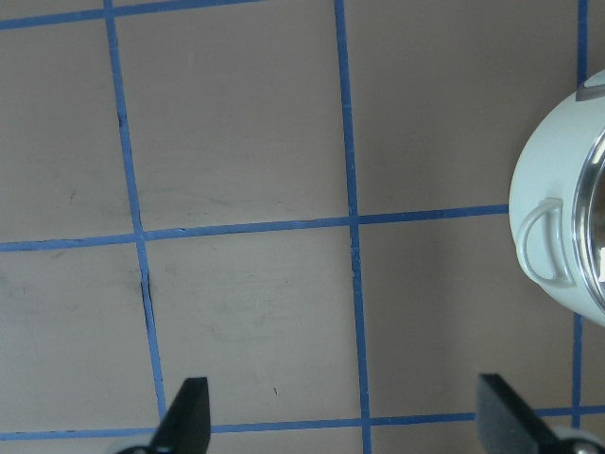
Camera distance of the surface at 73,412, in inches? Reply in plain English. Its depth is about 21 inches.
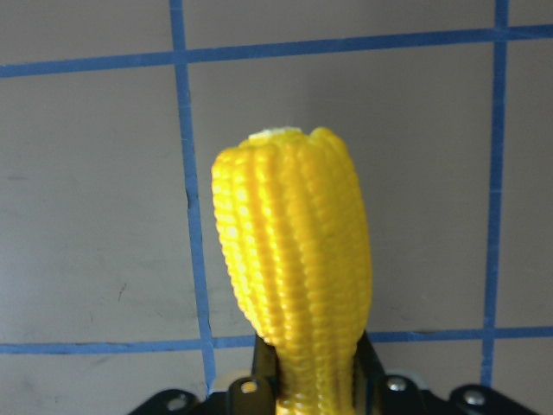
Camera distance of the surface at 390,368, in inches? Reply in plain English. Its depth is about 14 inches.
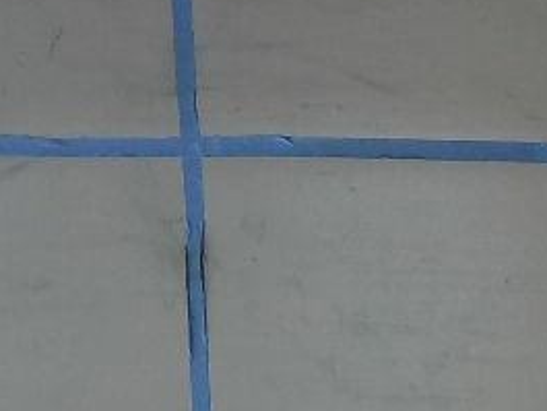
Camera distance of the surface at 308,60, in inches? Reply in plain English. Its depth is about 18 inches.
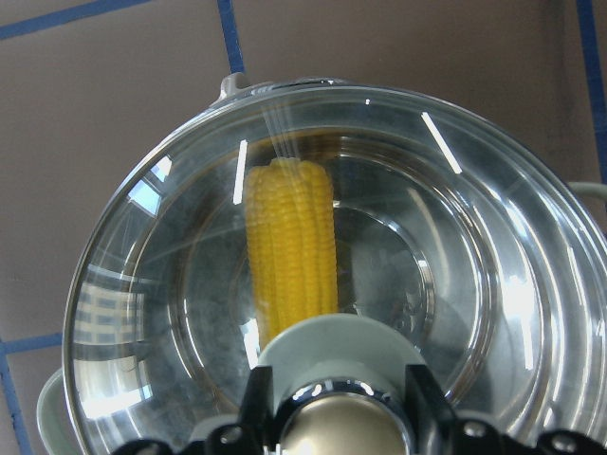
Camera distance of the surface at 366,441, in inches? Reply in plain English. Its depth is about 5 inches.
